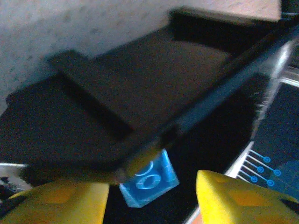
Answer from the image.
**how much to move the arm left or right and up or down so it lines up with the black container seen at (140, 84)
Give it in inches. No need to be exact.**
left: 0, up: 2

